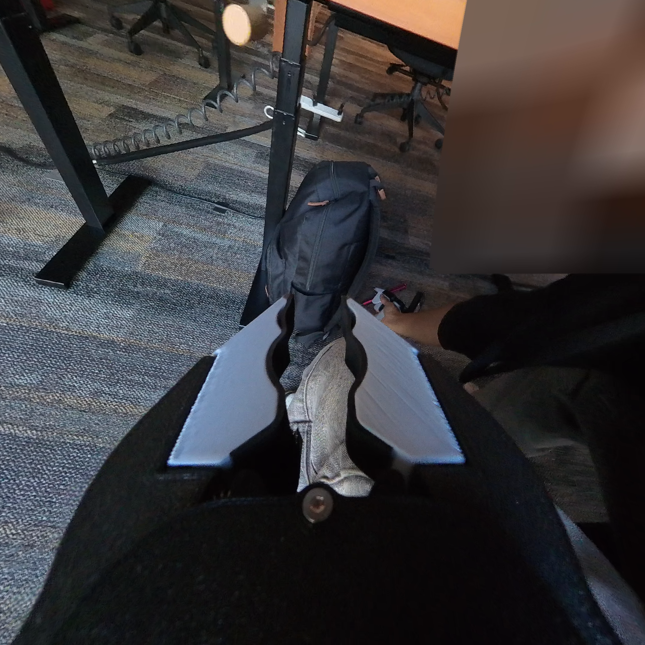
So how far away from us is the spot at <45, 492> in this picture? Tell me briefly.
55.6 centimetres from the camera.
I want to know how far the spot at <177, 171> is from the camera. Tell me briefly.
Around 120.0 centimetres.
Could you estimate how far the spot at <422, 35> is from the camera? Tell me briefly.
About 24.8 centimetres.
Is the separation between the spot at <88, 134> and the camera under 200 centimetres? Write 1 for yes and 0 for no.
1
